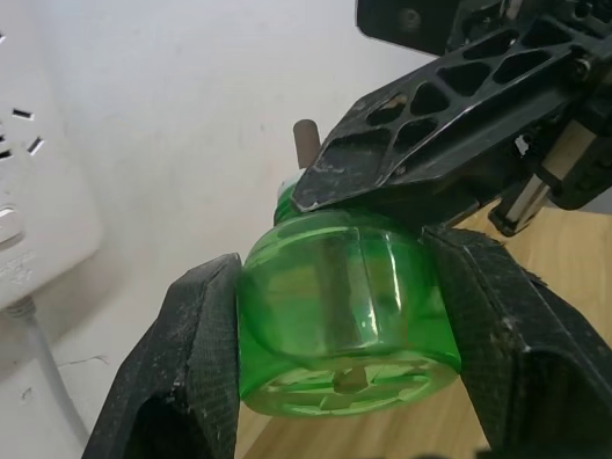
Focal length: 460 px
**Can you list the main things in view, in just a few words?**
Green bottle, black gripper, white power strip, cable

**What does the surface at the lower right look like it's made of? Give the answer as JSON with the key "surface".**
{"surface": "light brown wood"}

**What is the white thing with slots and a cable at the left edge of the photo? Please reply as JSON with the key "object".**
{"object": "power strip"}

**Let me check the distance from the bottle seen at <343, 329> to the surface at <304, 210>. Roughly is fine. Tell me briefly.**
Looks like 3 centimetres.

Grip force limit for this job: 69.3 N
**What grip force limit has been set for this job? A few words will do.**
69.3 N

